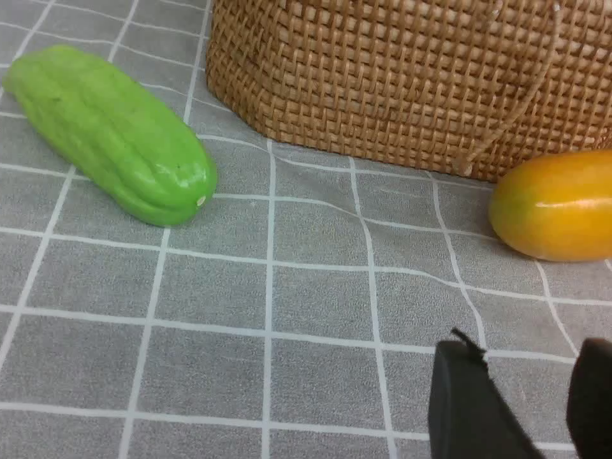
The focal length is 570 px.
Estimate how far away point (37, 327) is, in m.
0.217
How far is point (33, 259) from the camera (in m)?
0.239
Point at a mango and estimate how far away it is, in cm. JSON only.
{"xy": [586, 204], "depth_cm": 27.6}
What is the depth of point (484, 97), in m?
0.297
